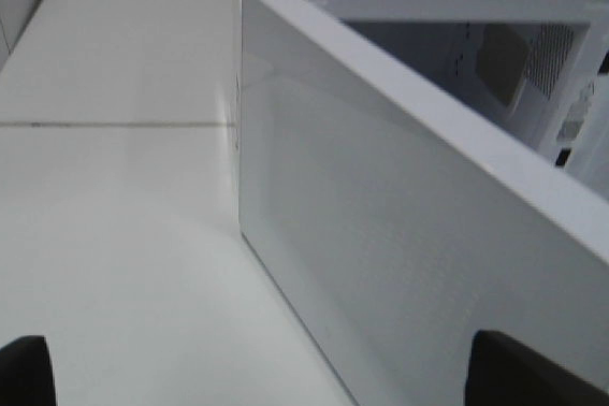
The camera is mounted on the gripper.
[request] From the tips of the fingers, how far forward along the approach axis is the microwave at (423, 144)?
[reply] Roughly 16.5 cm
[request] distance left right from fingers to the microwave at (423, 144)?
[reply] Right by 8.4 cm
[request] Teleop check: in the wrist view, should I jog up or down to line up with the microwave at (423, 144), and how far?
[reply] Up by 2.0 cm
